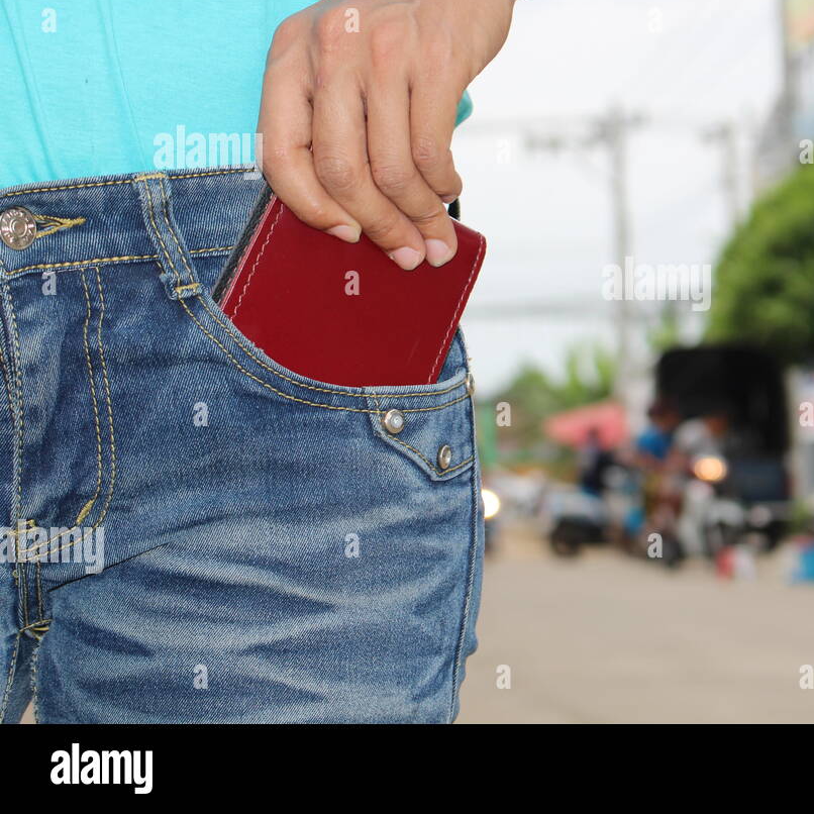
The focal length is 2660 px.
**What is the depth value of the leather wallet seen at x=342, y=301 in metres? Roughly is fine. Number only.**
1.03

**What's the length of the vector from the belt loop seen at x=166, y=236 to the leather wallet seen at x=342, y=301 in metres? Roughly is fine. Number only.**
0.07

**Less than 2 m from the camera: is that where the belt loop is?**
Yes

